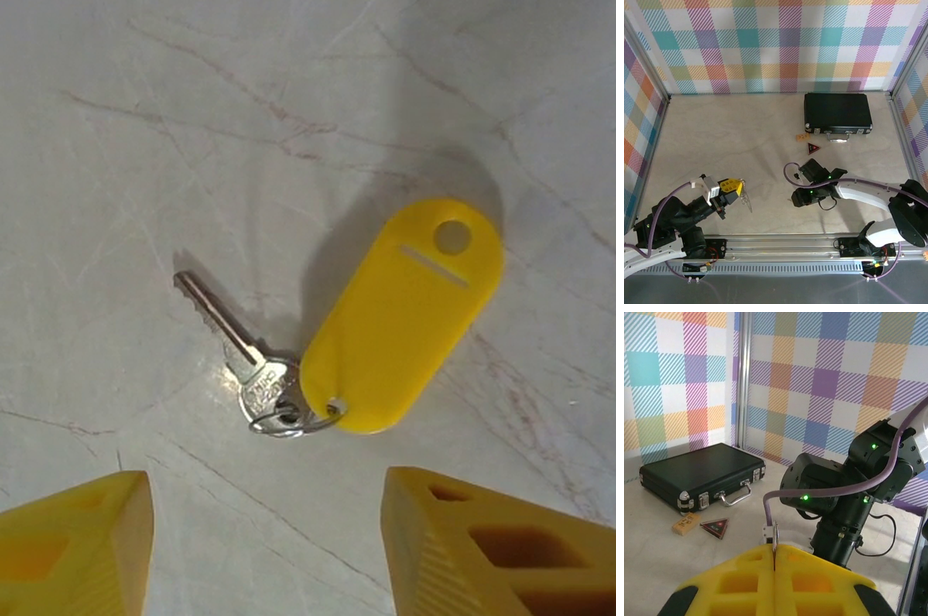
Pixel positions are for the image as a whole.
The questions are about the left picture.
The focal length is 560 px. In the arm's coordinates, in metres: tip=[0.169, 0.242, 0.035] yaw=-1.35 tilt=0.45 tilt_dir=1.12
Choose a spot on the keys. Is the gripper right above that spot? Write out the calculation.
Keys: pixel (377, 334)
Going straight down, the gripper lands at: (309, 436)
Error right in the picture ≈ 0.015 m
Error up in the picture ≈ 0.025 m
Picture right, in the arm's axes = (cos(yaw), sin(yaw)) = (cos(-1.35), sin(-1.35)) = (0.219, -0.976)
Picture up, in the arm's axes = (-sin(yaw), cos(yaw)) = (0.976, 0.219)
Move = error right × picture right + error up × picture up = 0.015 × (0.219, -0.976) + 0.025 × (0.976, 0.219) = (0.028, -0.009) m
Goal = tip + move = (0.169, 0.242) + (0.028, -0.009) = (0.197, 0.233) m
Length of the move = √(0.028² + (-0.009)²) = 0.029 m
Lined up (within 0.02 m)? 0.029 ≥ 0.02, so no
